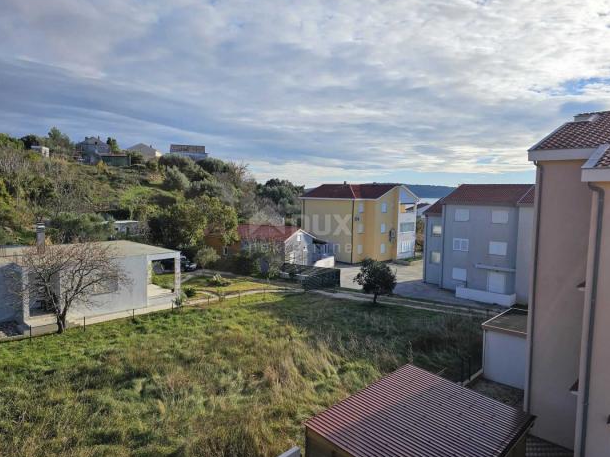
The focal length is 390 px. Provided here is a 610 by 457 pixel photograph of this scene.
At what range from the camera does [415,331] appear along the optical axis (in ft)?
56.2

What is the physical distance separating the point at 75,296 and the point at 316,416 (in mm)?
13421

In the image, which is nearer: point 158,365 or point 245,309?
point 158,365

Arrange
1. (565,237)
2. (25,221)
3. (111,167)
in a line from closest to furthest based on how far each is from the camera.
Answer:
(565,237) → (25,221) → (111,167)

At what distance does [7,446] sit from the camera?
7.70 m

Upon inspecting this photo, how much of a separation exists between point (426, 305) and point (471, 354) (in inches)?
370

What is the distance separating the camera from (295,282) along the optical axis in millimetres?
29738

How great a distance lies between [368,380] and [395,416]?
16.7 ft

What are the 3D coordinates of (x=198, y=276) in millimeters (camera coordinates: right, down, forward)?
(-7853, 3540, 28773)

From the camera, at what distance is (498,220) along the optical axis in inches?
1072

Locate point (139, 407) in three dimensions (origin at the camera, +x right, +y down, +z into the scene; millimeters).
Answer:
(-4049, 4377, 9530)

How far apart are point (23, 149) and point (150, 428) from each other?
2303 inches

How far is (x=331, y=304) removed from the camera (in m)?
22.7

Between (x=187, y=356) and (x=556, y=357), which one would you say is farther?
(x=187, y=356)

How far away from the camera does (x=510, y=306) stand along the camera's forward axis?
25918 mm

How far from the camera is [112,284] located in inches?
723

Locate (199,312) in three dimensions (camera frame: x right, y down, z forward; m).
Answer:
(-5.07, 4.03, 18.74)

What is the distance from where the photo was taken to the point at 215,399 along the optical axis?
9.95 meters

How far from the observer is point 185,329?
15959mm

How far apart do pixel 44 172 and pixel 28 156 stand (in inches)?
247

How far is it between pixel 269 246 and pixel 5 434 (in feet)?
77.7

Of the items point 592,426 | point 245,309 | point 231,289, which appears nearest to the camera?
point 592,426

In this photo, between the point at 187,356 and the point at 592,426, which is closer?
the point at 592,426
